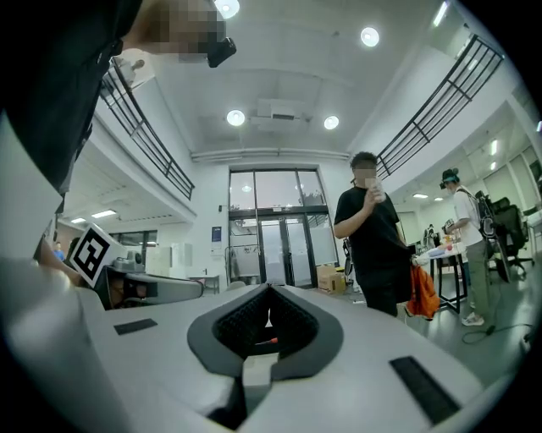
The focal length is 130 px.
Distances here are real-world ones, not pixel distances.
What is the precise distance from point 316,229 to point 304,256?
40.65 inches

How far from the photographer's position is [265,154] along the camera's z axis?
4354 millimetres

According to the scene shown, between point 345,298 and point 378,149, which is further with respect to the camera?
point 378,149

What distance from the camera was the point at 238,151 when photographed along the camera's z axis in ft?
13.30

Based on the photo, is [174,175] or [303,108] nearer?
[174,175]

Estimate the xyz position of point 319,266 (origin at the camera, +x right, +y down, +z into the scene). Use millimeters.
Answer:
(1476, 1406, 3647)

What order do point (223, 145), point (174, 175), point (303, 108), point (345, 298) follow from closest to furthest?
1. point (345, 298)
2. point (174, 175)
3. point (303, 108)
4. point (223, 145)

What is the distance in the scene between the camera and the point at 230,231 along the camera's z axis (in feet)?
12.86

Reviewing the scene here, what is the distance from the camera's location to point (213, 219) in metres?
3.69

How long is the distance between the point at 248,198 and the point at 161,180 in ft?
8.72

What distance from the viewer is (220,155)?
13.263 ft

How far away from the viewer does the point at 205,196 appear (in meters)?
3.86

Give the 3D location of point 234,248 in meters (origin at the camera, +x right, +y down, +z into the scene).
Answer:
(-1.115, 0.829, 3.733)

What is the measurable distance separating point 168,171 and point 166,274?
268.9cm

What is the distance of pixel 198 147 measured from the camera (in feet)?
13.18

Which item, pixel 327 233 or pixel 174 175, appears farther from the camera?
pixel 327 233

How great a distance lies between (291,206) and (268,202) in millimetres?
802

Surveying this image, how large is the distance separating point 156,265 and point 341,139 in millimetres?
7894

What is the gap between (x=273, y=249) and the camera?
3.94 metres

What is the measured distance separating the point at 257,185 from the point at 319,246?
3.06 meters

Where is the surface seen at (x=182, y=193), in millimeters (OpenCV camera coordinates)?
(-2561, -798, 3231)

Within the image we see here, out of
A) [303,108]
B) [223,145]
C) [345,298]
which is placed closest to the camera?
[345,298]

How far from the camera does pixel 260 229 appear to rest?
4065mm
